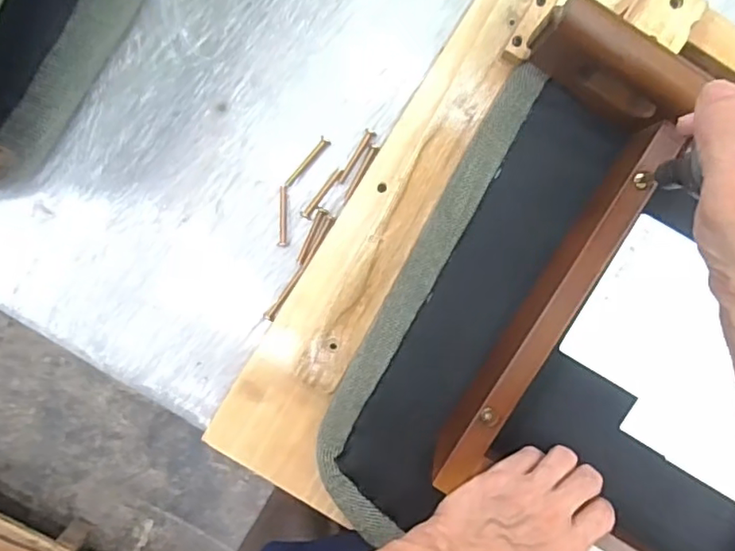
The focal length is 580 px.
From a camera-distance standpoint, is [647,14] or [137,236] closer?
[647,14]

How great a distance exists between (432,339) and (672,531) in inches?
8.62

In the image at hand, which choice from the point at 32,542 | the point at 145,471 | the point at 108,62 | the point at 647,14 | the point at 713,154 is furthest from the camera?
the point at 145,471

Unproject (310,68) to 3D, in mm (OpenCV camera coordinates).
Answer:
(-48, -176, 485)

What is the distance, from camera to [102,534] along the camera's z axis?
125.3cm

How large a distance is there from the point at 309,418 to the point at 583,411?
222 mm

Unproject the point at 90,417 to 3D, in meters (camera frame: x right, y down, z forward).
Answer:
(-0.596, 0.305, 1.272)

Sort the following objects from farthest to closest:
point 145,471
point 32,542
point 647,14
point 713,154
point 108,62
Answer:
point 145,471, point 32,542, point 108,62, point 647,14, point 713,154

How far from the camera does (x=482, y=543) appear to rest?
378mm

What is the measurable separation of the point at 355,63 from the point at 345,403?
0.282 metres

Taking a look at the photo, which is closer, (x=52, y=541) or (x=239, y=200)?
(x=239, y=200)

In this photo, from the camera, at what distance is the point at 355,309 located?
0.454 metres

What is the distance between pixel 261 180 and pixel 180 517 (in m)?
1.023

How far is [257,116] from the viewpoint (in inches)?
19.28

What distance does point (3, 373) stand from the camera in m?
1.256

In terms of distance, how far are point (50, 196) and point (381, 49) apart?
308 mm

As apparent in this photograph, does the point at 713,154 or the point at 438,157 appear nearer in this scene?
the point at 713,154

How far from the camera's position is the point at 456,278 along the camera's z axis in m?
0.442

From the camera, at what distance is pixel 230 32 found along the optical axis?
19.07 inches

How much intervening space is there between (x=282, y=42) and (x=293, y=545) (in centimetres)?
40.8

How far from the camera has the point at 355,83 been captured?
486 millimetres

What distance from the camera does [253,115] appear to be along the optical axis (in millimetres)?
490

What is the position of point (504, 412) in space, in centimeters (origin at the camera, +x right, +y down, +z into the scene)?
(9.5, 9.4, 40.0)
